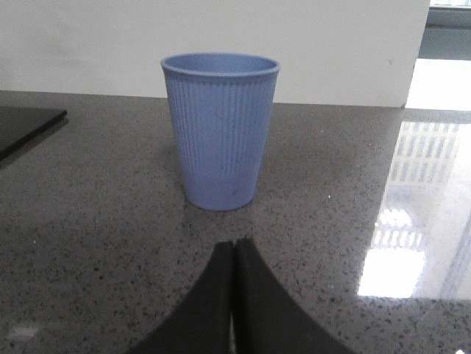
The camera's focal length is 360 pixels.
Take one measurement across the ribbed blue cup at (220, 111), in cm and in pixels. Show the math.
Physical size ≈ 12.2 cm
Endpoints: (220, 53), (220, 210)
Size in the image = 210 - 53 = 157 px
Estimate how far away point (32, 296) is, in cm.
19.6
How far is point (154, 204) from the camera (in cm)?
28.1
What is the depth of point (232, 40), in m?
0.52
